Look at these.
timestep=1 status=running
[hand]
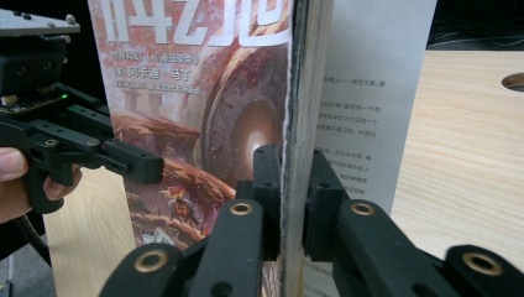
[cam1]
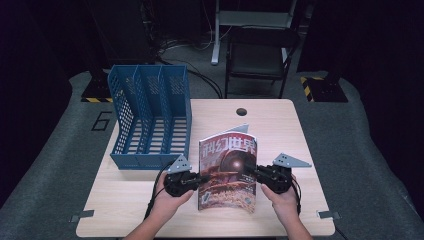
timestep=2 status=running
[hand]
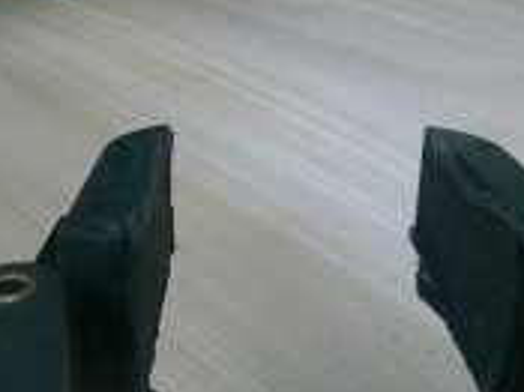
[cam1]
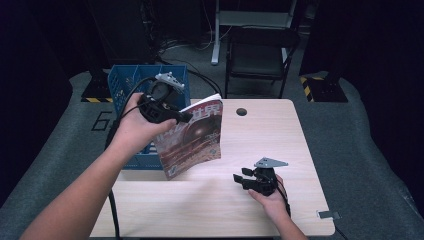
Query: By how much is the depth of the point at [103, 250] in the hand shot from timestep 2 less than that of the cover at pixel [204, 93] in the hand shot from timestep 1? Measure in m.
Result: 0.079 metres.
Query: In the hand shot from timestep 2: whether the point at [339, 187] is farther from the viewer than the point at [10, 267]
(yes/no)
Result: Yes.
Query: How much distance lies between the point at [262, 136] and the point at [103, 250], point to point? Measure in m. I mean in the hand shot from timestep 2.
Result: 0.125 metres.
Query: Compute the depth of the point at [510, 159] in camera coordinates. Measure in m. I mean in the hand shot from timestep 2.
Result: 0.088 metres.
